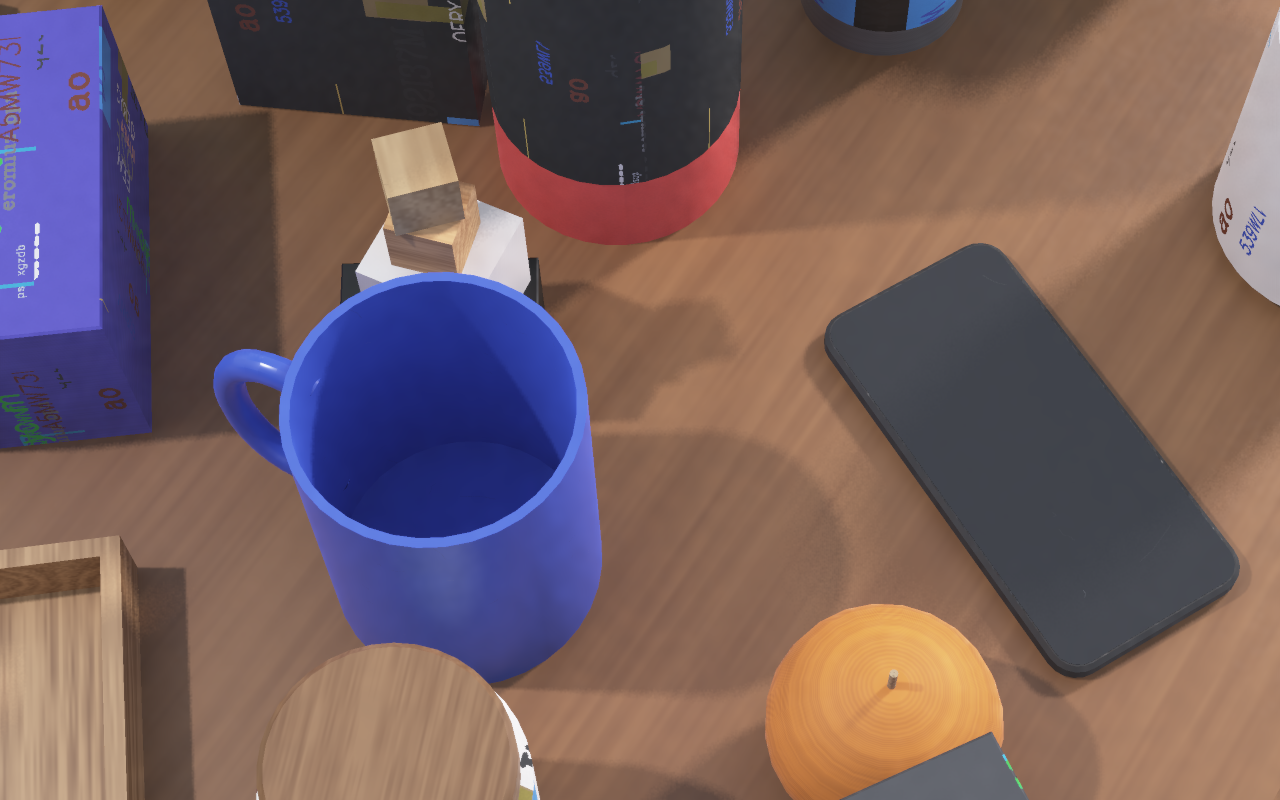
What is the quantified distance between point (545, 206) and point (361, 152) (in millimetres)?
77

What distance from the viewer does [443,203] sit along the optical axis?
2.331ft

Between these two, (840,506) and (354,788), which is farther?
(840,506)

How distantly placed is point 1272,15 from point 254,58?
376mm

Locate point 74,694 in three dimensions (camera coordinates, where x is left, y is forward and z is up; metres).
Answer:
(0.183, 0.757, -0.095)

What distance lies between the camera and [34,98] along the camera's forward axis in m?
0.775

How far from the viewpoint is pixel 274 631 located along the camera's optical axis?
0.768 meters

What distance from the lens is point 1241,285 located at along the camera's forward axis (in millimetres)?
819

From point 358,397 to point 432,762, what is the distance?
146 millimetres

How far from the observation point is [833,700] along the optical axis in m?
0.686

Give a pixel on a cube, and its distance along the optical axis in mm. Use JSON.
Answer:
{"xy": [418, 178], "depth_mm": 702}

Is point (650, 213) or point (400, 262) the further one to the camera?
point (650, 213)

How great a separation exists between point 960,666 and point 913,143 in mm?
232

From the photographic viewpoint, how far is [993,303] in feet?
2.652

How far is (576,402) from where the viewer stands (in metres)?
0.694

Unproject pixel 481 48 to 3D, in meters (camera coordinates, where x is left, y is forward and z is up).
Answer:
(0.057, 0.843, 0.127)

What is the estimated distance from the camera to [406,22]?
80.3cm

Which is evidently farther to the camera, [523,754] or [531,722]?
[531,722]
